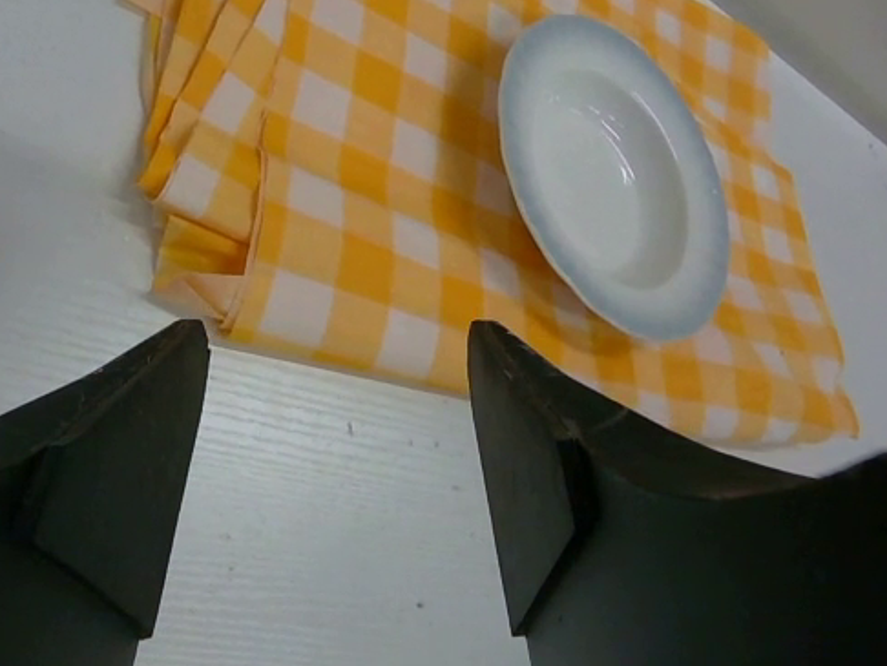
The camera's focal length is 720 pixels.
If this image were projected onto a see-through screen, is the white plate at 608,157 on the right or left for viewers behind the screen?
left
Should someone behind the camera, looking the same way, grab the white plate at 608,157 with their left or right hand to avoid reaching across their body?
right
